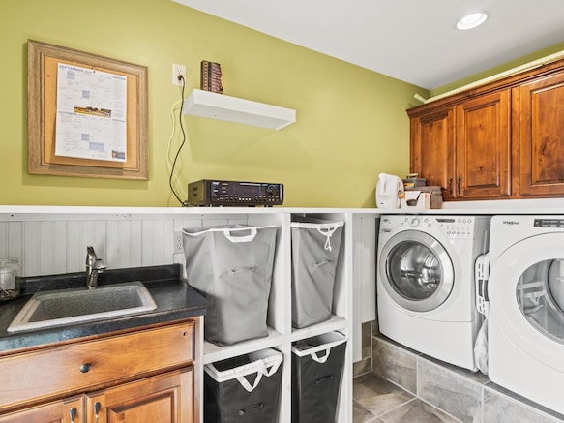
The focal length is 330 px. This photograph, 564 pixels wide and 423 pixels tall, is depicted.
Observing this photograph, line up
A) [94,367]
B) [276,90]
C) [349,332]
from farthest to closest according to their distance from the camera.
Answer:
1. [276,90]
2. [349,332]
3. [94,367]

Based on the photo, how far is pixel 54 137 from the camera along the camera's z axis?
161cm

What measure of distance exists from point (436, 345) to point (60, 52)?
8.85ft

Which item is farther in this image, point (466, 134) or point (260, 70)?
point (466, 134)

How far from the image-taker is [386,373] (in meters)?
2.47

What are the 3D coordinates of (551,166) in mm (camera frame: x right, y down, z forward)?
(1744, -287, 2115)

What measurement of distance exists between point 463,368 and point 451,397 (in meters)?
0.19

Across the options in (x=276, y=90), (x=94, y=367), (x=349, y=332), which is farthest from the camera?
(x=276, y=90)

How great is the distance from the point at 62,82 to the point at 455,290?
2.45 metres

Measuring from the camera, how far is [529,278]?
1776 mm

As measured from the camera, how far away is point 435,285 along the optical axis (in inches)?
87.6

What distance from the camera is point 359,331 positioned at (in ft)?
8.37

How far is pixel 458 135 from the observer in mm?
2635

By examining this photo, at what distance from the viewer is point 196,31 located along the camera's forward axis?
1.96 meters

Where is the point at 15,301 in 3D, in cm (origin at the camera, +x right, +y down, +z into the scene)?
(-113, 38, 144)

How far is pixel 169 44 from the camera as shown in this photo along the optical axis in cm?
188

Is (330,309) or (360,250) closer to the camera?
(330,309)

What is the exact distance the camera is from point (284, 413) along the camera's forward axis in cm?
167

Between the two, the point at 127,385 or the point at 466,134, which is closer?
the point at 127,385

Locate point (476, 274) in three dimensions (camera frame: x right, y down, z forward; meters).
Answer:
(1.17, 0.38, 1.99)

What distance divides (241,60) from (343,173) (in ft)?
3.63

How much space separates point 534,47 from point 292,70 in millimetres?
1714

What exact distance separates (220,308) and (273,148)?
1.15 meters
